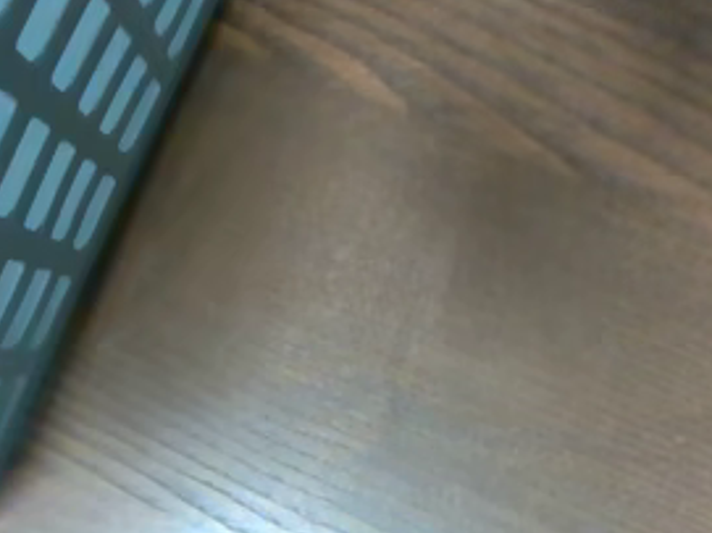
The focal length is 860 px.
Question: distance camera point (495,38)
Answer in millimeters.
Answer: Approximately 349 mm

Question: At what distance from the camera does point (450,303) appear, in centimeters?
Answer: Approximately 33.4 cm

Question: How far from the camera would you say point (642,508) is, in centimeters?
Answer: Approximately 31.6 cm

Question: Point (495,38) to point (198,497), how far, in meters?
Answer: Approximately 0.217 m

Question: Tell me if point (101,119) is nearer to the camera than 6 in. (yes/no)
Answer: No

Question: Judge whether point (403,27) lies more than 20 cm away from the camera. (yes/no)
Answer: Yes

